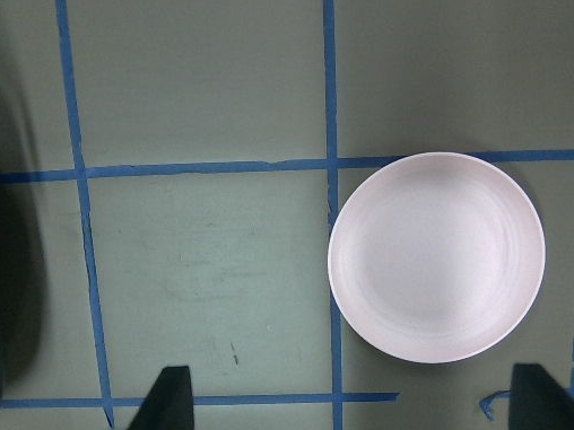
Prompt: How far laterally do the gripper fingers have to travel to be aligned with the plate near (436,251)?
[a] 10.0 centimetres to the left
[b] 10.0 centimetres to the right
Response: b

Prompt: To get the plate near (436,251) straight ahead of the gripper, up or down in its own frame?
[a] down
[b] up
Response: a

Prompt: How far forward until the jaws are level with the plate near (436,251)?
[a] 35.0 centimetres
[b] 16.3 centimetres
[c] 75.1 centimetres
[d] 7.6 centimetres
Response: a

